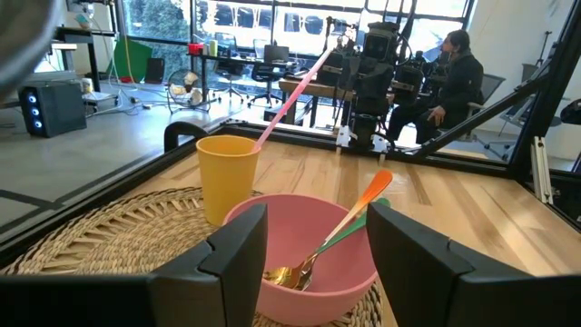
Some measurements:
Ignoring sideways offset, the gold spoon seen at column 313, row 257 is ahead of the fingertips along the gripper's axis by 14.0 centimetres.
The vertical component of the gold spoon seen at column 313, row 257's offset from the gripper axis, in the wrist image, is 12.4 centimetres down.
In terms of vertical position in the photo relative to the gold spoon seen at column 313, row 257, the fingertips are further up.
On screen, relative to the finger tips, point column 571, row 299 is lower.
